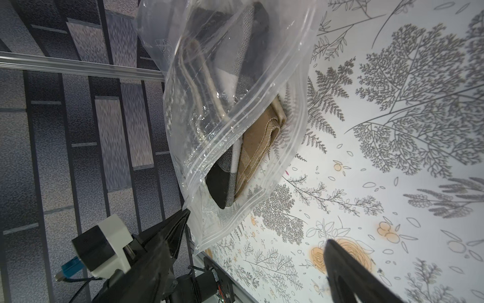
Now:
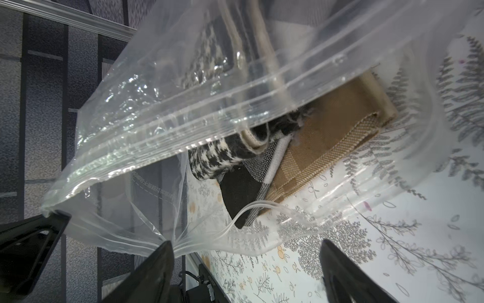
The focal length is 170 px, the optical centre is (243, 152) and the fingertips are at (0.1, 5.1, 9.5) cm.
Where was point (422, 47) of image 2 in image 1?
[292, 78]
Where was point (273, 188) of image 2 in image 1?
[239, 175]
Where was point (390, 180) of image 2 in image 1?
[292, 154]
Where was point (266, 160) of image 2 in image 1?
[228, 157]
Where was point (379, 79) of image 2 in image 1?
[279, 97]
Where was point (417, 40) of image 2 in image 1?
[291, 75]
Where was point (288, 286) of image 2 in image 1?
[260, 243]
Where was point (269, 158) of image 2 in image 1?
[230, 154]
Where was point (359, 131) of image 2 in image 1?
[269, 130]
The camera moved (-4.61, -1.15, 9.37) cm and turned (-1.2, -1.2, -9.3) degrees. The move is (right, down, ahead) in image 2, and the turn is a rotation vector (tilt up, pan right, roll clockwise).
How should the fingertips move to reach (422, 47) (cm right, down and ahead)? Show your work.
In image 1: (292, 78)
Lens distortion: small
With the camera's turn undone = (292, 78) rotated by (1.2, 1.2, 9.3) degrees = (308, 83)
Parallax in x = 308 - 422 = -114 px
Pixels from centre = 308 - 243 = 65 px
Depth = (focal length · move right - pixels from centre · move ahead) / parallax = (170 · (-4.61) - 65 · 9.37) / (-114) = (-783.7 - 609.05) / (-114) = -1392.75 / (-114) = 12.2 cm
Right of the camera ≈ 12.9 cm
Down from the camera ≈ -7.1 cm
From the fingertips = (right, down, depth) - fingertips = (12.9, -7.1, 12.2) - (0.1, 5.1, 9.5) = (12.8, -12.2, 2.7) cm
Between the fingers? no
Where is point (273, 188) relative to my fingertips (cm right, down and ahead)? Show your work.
In image 1: (239, 175)
Lens distortion: small
With the camera's turn undone = (239, 175) rotated by (1.2, 1.2, 9.3) degrees = (239, 171)
Parallax in x = 239 - 273 = -34 px
Pixels from centre = 239 - 243 = -4 px
Depth = (focal length · move right - pixels from centre · move ahead) / parallax = (170 · (-4.61) - (-4) · 9.37) / (-34) = (-783.7 - (-37.48)) / (-34) = -746.22 / (-34) = 21.9 cm
Right of the camera ≈ 3.8 cm
Down from the camera ≈ 4.3 cm
From the fingertips = (right, down, depth) - fingertips = (3.8, 4.3, 21.9) - (0.1, 5.1, 9.5) = (3.7, -0.8, 12.4) cm
Between the fingers? no
